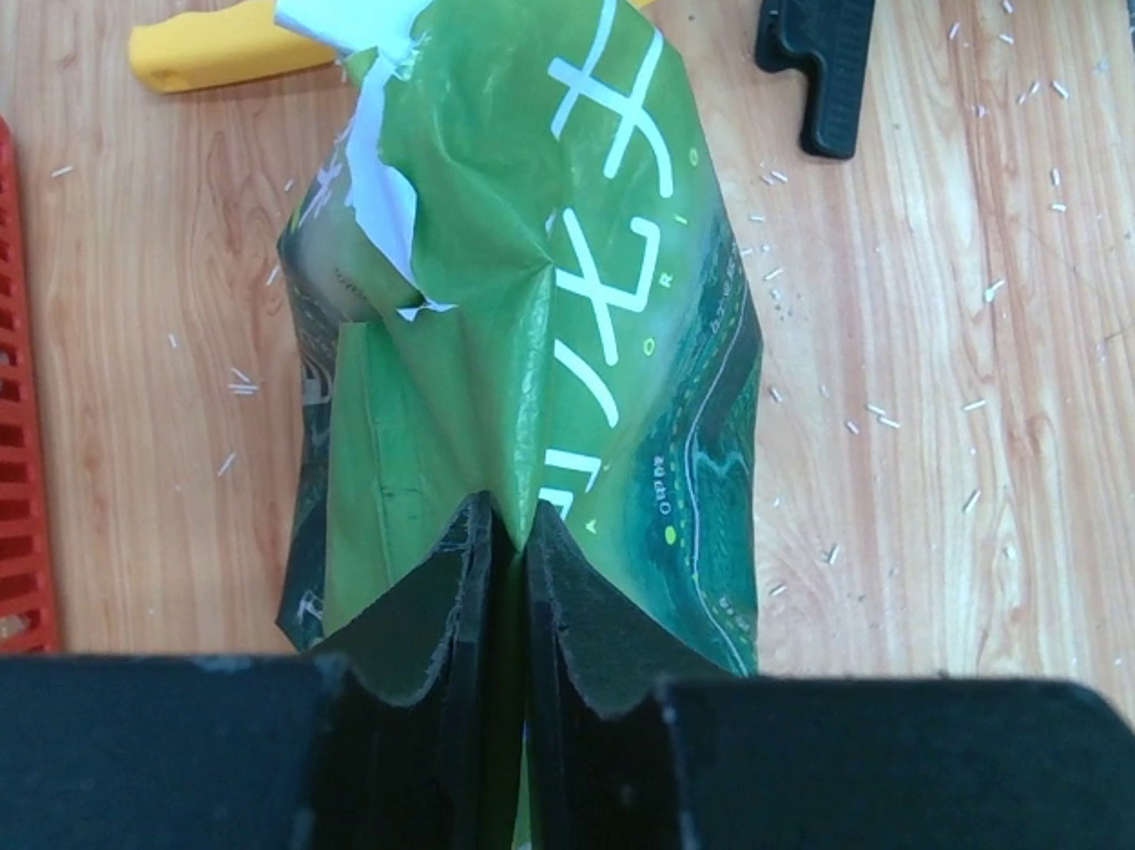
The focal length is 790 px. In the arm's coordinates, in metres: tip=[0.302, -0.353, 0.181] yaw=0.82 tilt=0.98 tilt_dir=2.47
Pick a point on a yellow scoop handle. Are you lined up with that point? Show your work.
Yellow scoop handle: at (214, 48)
Where the gripper would land if lowered vertically: (555, 502)
Error right in the image ≈ -0.135 m
Error up in the image ≈ 0.177 m
Image right, in the arm's axes = (cos(yaw), sin(yaw)) = (cos(0.82), sin(0.82)) = (0.682, 0.731)
Image up, in the arm's axes = (-sin(yaw), cos(yaw)) = (-0.731, 0.682)
Move = error right × image right + error up × image up = -0.135 × (0.682, 0.731) + 0.177 × (-0.731, 0.682) = (-0.221, 0.022) m
Goal = tip + move = (0.302, -0.353) + (-0.221, 0.022) = (0.081, -0.331) m
Distance to move = √((-0.221)² + 0.022²) = 0.222 m
Lined up (within 0.02 m)? 0.222 ≥ 0.02, so no
